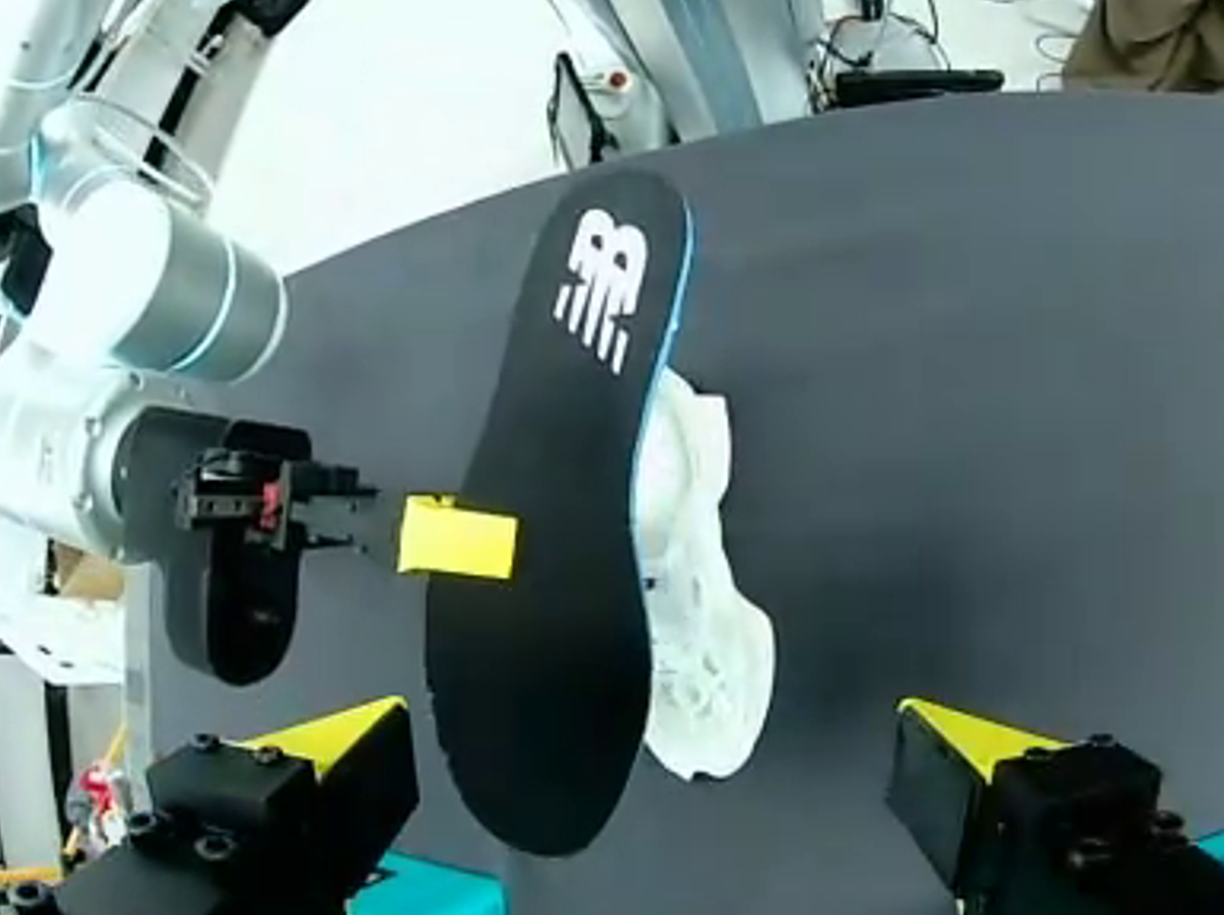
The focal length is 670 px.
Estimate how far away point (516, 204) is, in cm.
63.8
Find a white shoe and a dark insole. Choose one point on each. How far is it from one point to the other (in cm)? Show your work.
White shoe: at (704, 605), depth ≈ 39.8 cm
Dark insole: at (554, 535), depth ≈ 23.2 cm
Offset in the image plane ≈ 8.9 cm
Depth offset = 39.8 − 23.2 = 16.6 cm
Distance = √(offset in the image plane² + depth offset²) = √(8.9² + 16.6²) = 18.8 cm
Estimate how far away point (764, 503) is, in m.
0.490
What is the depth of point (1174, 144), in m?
0.439
